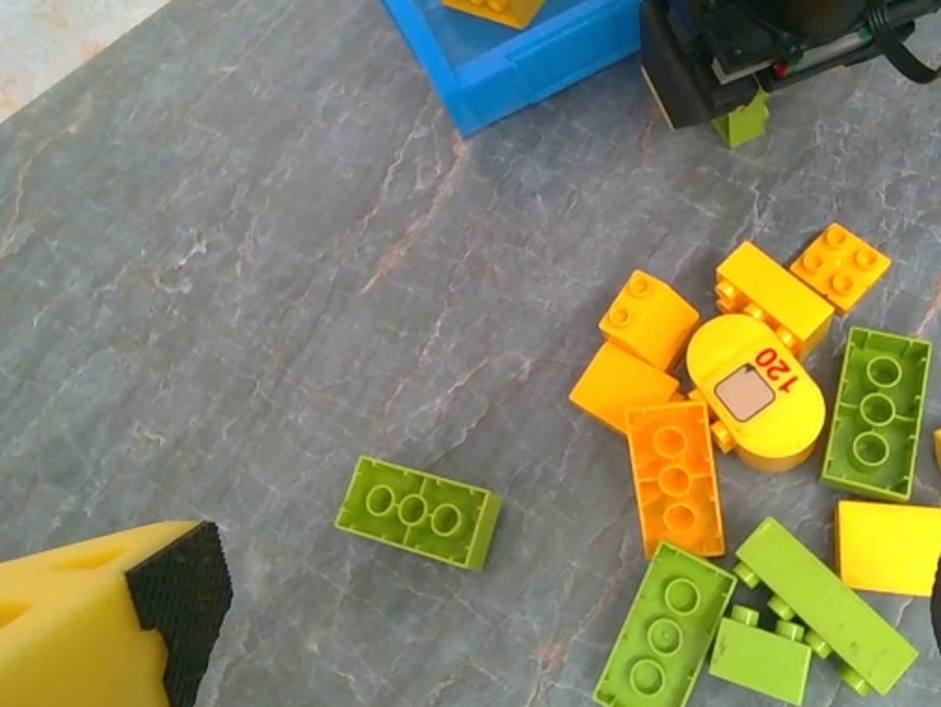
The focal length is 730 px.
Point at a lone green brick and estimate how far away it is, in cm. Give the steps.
Location: (417, 512)
Endpoints: (347, 488), (492, 535)
Size in the image = √((492 - 347)² + (535 - 488)²) = 152 px
Physical size ≈ 6.8 cm
Depth = focal length · physical size / size in the image = 730 · 6.8 / 152 = 32.7 cm
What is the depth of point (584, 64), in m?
0.384
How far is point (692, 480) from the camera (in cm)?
28.5
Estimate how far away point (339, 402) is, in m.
0.362
